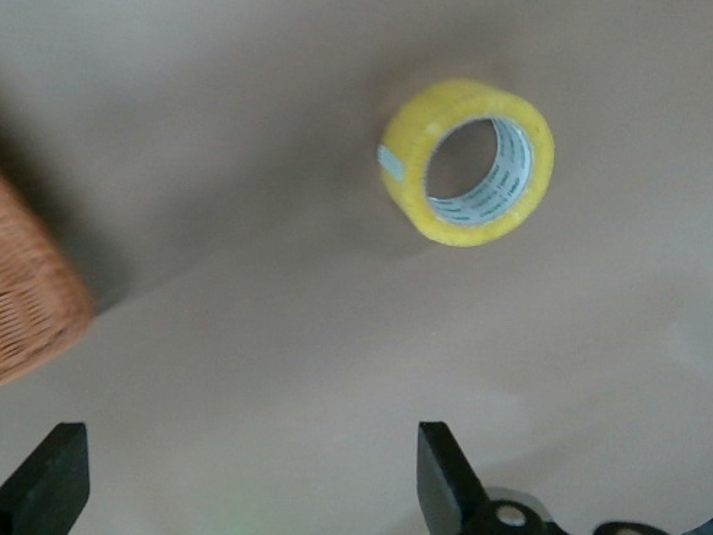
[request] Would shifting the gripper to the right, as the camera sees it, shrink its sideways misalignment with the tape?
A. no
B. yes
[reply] B.
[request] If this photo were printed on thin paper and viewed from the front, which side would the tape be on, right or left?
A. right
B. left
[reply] A.
